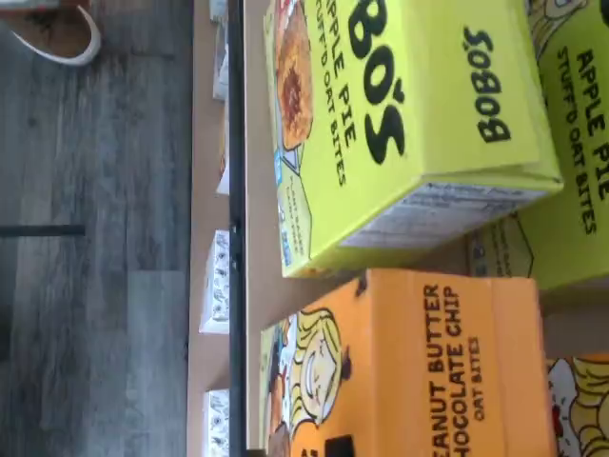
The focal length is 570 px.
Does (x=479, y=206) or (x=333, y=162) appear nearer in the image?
(x=479, y=206)

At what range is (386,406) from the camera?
5.41 inches

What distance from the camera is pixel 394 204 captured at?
7.07 inches

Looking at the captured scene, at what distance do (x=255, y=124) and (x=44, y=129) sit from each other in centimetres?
83.8

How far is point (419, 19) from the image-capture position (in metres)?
0.17

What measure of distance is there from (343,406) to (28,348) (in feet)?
2.94

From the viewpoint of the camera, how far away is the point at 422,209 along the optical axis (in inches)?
7.33

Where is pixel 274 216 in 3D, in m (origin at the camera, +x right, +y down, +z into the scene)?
(-0.020, -0.012, 0.304)

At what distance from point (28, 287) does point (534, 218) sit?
0.88 meters

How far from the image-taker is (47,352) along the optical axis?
0.92 m

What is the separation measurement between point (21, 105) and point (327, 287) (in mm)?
927

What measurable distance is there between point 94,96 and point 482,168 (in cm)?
102.9

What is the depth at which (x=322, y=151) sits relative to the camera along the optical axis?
0.757 feet

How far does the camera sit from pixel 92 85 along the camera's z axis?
106.0 cm

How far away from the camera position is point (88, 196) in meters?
1.00

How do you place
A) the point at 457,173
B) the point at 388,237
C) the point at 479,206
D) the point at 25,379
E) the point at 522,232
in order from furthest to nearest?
the point at 25,379
the point at 522,232
the point at 388,237
the point at 479,206
the point at 457,173

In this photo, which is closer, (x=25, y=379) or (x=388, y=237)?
(x=388, y=237)

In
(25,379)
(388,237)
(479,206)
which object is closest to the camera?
(479,206)

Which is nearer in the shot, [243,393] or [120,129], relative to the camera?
[243,393]

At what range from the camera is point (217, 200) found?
3.195ft

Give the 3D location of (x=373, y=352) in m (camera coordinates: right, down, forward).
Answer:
(0.015, 0.028, 0.141)

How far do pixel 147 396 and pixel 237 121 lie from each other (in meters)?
0.71

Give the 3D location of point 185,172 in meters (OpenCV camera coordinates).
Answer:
(-0.235, -0.122, 1.057)
